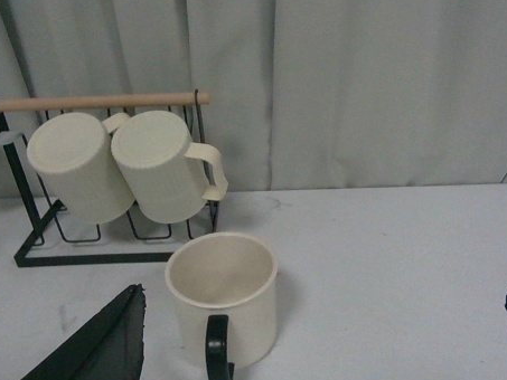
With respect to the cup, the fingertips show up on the right side of the frame.
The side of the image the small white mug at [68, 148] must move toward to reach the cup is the right.
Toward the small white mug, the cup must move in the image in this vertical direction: up.
